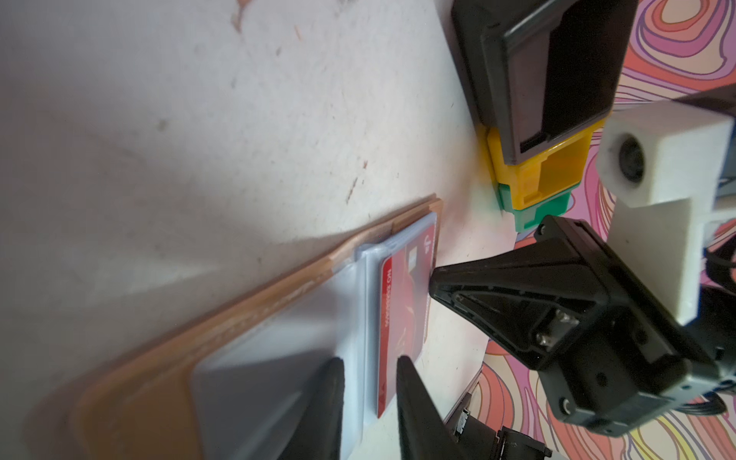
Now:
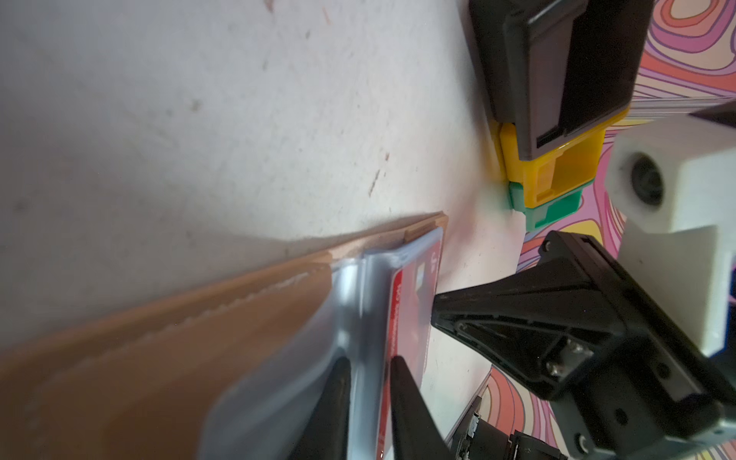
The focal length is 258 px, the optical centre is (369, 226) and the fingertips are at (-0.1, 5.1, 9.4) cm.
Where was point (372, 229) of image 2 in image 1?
[353, 230]
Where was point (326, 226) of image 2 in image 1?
[301, 234]
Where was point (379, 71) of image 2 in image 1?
[355, 83]
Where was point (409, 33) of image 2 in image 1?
[387, 45]
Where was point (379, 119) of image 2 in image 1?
[356, 129]
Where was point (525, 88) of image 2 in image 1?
[505, 97]
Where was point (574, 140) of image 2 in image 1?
[559, 145]
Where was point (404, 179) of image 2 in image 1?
[384, 185]
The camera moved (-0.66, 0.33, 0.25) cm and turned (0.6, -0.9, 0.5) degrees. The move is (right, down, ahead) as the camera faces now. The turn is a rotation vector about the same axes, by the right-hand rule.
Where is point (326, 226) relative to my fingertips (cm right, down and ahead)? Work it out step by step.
In image 1: (301, 234)
Lens distortion: small
With the camera's turn undone = (301, 234) rotated by (-0.6, 0.9, -0.5) degrees = (305, 237)
Disparity in x = 305 - 326 = -21 px
Pixels from centre = 305 - 369 = -64 px
Depth = (focal length * move right - pixels from centre * move ahead) / disparity = (258 * (-0.66) - (-64) * 0.25) / (-21) = (-170.28 - (-16)) / (-21) = -154.28 / (-21) = 7.3 cm
Right of the camera = (x - centre x) * depth / focal length = (326 - 369) * 7.3 / 258 = -1.2 cm
Down from the camera = (y - centre y) * depth / focal length = (226 - 226) * 7.3 / 258 = 0.0 cm
Offset = (right, down, depth) - fingertips = (-1.2, 0.0, 7.3) - (-0.1, 5.1, 9.4) = (-1.1, -5.1, -2.1) cm
Would the fingertips close on that exact spot? no
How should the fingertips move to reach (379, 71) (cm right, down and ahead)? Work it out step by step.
In image 1: (355, 83)
Lens distortion: small
With the camera's turn undone = (355, 83) rotated by (-0.6, 0.9, -0.5) degrees = (358, 87)
Disparity in x = 358 - 379 = -21 px
Pixels from centre = 358 - 369 = -11 px
Depth = (focal length * move right - pixels from centre * move ahead) / disparity = (258 * (-0.66) - (-11) * 0.25) / (-21) = (-170.28 - (-2.75)) / (-21) = -167.53 / (-21) = 8.0 cm
Right of the camera ≈ 0.3 cm
Down from the camera ≈ -4.5 cm
Offset = (right, down, depth) - fingertips = (0.3, -4.5, 8.0) - (-0.1, 5.1, 9.4) = (0.4, -9.6, -1.4) cm
Would the fingertips close on that exact spot? no
